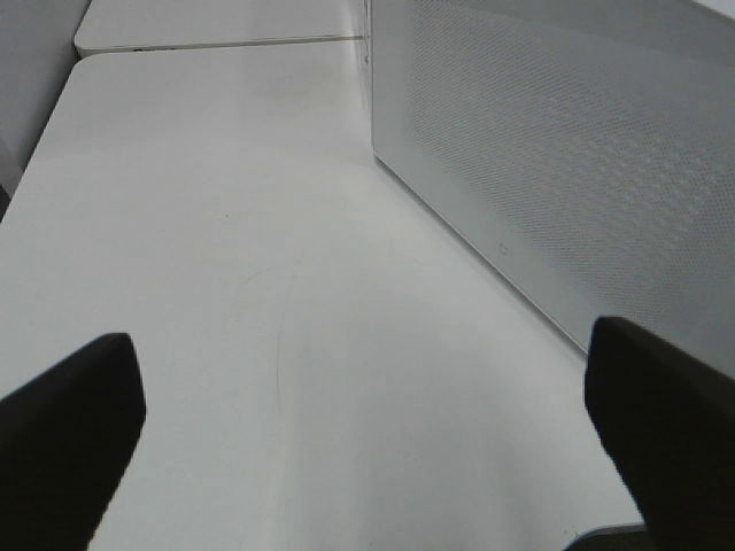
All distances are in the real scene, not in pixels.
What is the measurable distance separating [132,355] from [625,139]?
26.1 centimetres

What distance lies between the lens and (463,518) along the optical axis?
333mm

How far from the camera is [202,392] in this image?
392 millimetres

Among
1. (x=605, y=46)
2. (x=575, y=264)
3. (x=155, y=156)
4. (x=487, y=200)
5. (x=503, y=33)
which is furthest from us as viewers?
(x=155, y=156)

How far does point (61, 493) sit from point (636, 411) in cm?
10.0

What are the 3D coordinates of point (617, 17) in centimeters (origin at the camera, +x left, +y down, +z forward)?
(-11.7, -10.8, 26.6)

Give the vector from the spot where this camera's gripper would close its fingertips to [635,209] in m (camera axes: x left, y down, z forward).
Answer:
(-0.144, -0.053, 0.182)

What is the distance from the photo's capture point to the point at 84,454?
9.9cm

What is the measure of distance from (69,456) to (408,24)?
1.250 feet

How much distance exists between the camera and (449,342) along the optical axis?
41.0cm

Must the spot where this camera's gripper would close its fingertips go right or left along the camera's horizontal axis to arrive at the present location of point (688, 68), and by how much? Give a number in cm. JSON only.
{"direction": "right", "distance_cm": 13.9}

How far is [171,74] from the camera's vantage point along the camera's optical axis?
0.66 m

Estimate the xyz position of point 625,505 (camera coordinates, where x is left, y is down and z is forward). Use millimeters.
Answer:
(-152, 149, 334)

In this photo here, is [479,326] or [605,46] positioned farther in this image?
[479,326]

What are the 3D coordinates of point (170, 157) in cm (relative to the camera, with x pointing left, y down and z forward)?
(19.3, -9.2, 56.3)

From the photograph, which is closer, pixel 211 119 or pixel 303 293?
pixel 303 293

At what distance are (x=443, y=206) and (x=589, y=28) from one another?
21.2cm

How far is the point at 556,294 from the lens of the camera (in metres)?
0.40

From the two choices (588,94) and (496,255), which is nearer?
(588,94)

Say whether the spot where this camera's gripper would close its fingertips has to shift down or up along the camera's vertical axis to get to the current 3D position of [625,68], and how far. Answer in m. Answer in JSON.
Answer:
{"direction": "up", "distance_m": 0.119}

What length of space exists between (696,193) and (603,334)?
0.630 ft

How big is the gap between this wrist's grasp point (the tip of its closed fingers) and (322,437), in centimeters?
26.4

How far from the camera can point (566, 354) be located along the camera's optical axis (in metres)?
0.40

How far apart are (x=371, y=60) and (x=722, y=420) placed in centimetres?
43.6

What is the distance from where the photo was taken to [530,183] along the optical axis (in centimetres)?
36.9

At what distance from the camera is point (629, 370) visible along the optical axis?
0.347 ft

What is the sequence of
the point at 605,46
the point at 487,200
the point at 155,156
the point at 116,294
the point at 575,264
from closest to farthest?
the point at 605,46, the point at 575,264, the point at 487,200, the point at 116,294, the point at 155,156
